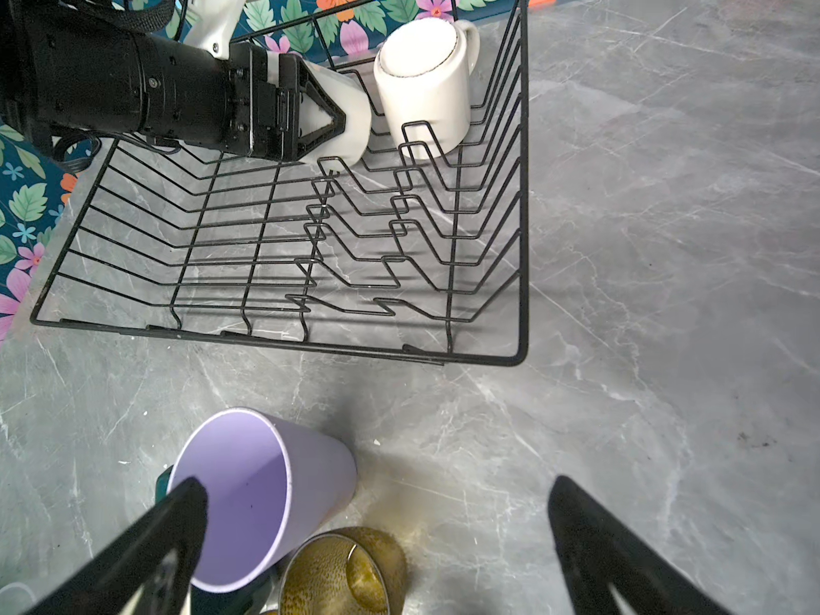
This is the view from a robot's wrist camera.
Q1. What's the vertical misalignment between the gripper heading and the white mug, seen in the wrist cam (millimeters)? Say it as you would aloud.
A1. One hundred eleven millimetres up

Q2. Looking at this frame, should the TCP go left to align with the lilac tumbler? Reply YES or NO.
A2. YES

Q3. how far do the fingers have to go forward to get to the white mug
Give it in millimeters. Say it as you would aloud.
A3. Two hundred sixty-seven millimetres

